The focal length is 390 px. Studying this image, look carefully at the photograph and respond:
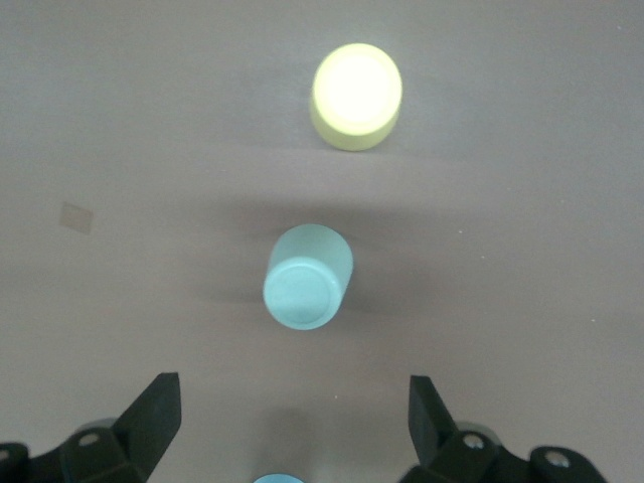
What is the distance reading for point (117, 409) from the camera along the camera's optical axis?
40.5cm

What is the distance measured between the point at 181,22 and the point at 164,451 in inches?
12.63

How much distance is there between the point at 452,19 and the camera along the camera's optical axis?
31.0cm

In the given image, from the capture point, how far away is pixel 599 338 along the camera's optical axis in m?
0.364

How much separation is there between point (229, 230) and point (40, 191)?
0.179 m

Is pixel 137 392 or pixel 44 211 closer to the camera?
pixel 44 211

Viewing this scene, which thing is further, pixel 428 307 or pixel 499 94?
pixel 428 307

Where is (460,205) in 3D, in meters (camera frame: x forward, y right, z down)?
(0.343, 0.120, -0.033)

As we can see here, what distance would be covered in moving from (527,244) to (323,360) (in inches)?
8.62

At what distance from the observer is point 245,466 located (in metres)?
0.414

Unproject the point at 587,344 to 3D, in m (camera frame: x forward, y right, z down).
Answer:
(0.366, 0.249, 0.096)

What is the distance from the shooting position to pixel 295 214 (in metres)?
0.351

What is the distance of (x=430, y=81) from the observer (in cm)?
32.1

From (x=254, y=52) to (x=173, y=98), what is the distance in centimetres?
7.9

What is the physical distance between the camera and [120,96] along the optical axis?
33.4cm

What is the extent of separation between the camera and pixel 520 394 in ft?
1.250

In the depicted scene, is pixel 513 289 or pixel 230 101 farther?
pixel 513 289

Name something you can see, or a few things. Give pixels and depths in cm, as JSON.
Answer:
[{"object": "green cup", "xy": [308, 277], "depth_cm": 27.7}, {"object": "yellow cup", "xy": [356, 97], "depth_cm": 24.8}]
